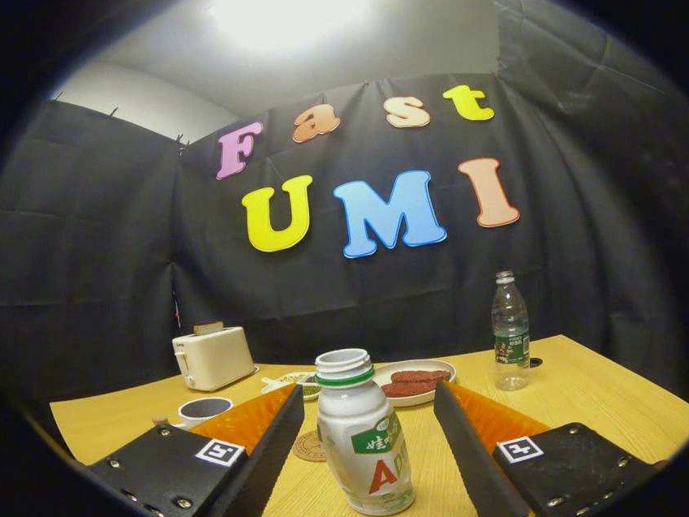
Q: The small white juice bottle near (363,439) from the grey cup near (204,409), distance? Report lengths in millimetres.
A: 287 mm
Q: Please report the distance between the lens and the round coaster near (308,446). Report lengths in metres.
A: 0.276 m
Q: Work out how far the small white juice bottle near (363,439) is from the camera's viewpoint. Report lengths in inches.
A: 4.6 in
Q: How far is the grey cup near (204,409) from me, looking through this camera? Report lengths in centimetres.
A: 27.5 cm
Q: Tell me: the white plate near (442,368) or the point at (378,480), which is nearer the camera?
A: the point at (378,480)
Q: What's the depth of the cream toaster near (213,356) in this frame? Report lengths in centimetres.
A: 63.6 cm
